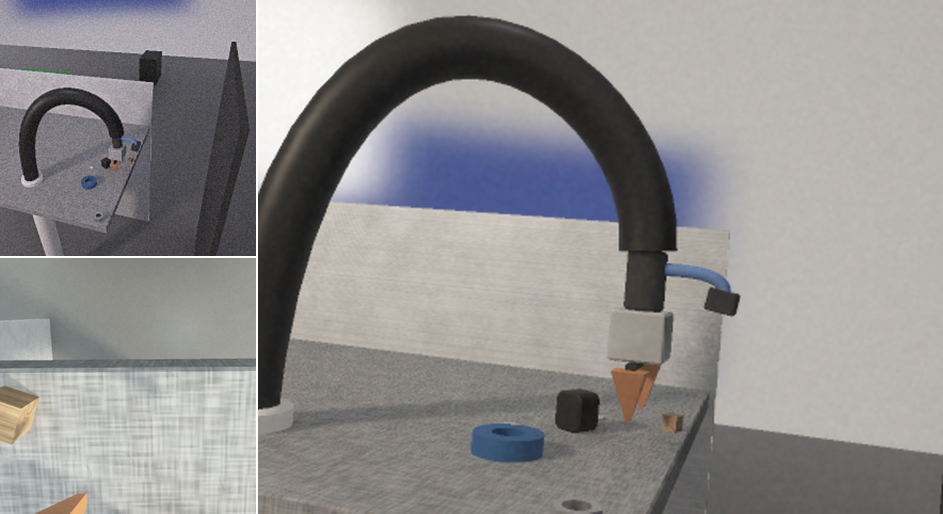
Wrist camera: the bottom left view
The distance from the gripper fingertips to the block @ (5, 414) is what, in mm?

Approximately 82mm.

